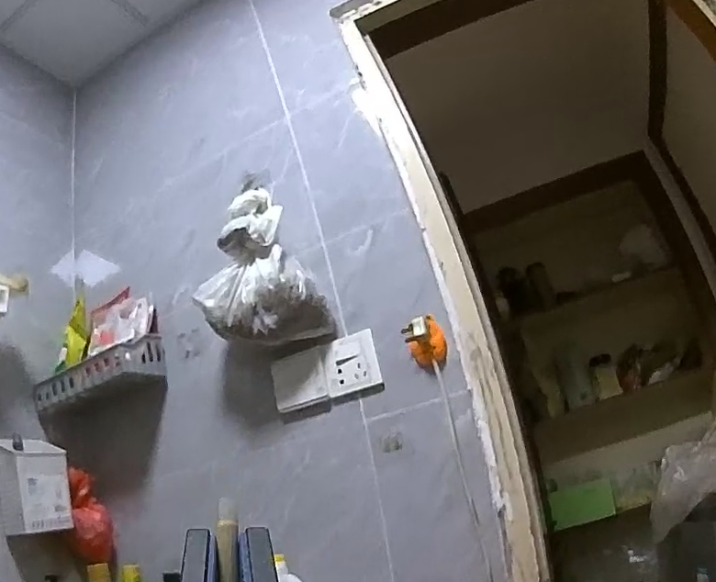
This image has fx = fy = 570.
1. the point at (554,61) vs the point at (126,219), which is further away
Answer in a sentence.
Between the point at (554,61) and the point at (126,219), the object deeper in the scene is the point at (554,61).
2. Pick the farther one: the point at (564,95) or the point at (184,397). Answer in a sentence.
Measured from the camera, the farther of the point at (564,95) and the point at (184,397) is the point at (564,95).
3. distance camera the point at (593,301)
Answer in centimetres. Answer in a sentence.
Measured from the camera, the point at (593,301) is 200.1 cm away.
4. Tell me how far into the scene the point at (107,499) sits, measured from the camera. Answer in centimetres. Answer in a sentence.
Judging by eye, the point at (107,499) is 92.1 cm from the camera.
5. If I drew a straight line from the point at (593,301) to the point at (554,61), how long would it be in centimetres? Answer in a sentence.
The 3D distance between the point at (593,301) and the point at (554,61) comes to 85.8 cm.
6. What's the camera's distance to the point at (308,237) in centimetres? Answer in a sentence.
In camera coordinates, the point at (308,237) has a depth of 94.4 cm.
